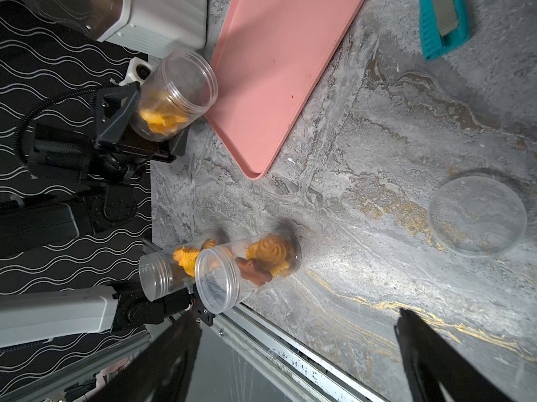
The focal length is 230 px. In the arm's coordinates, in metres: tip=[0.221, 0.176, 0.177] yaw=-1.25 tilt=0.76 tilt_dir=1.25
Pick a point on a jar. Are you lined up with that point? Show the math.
Jar: pixel (179, 91)
Going straight down, the gripper lands at: (401, 245)
Gap right in the image: about -0.214 m
Gap up in the image: about 0.156 m
Image right, in the arm's axes = (cos(yaw), sin(yaw)) = (cos(-1.25), sin(-1.25)) = (0.315, -0.949)
Image up, in the arm's axes = (-sin(yaw), cos(yaw)) = (0.949, 0.315)
Move = gap right * image right + gap up * image up = -0.214 * (0.315, -0.949) + 0.156 * (0.949, 0.315) = (0.081, 0.252) m
Goal = tip + move = (0.221, 0.176) + (0.081, 0.252) = (0.302, 0.428) m
Length of the move = sqrt(0.081^2 + 0.252^2) = 0.265 m
Lined up (within 0.02 m)? 0.265 >= 0.02, so no
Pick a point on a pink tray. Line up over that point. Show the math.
Pink tray: pixel (279, 39)
Going straight down, the gripper lands at: (401, 245)
Gap right in the image: about -0.161 m
Gap up in the image: about 0.245 m
Image right, in the arm's axes = (cos(yaw), sin(yaw)) = (cos(-1.25), sin(-1.25)) = (0.315, -0.949)
Image up, in the arm's axes = (-sin(yaw), cos(yaw)) = (0.949, 0.315)
Move = gap right * image right + gap up * image up = -0.161 * (0.315, -0.949) + 0.245 * (0.949, 0.315) = (0.182, 0.230) m
Goal = tip + move = (0.221, 0.176) + (0.182, 0.230) = (0.403, 0.406) m
Length of the move = sqrt(0.182^2 + 0.230^2) = 0.293 m
Lined up already (within 0.02 m)? 0.293 >= 0.02, so no
